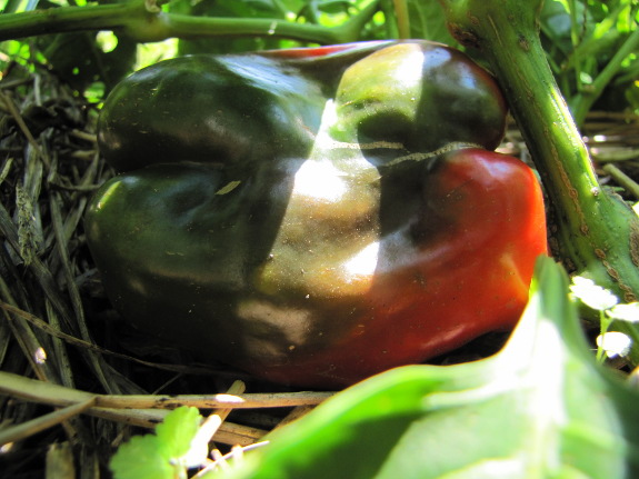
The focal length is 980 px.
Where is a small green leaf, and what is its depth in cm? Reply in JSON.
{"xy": [179, 432], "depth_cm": 17.9}
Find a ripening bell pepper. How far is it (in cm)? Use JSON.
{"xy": [316, 208], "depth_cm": 22.0}
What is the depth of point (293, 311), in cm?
21.4
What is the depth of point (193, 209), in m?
0.228
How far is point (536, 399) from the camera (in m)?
0.160
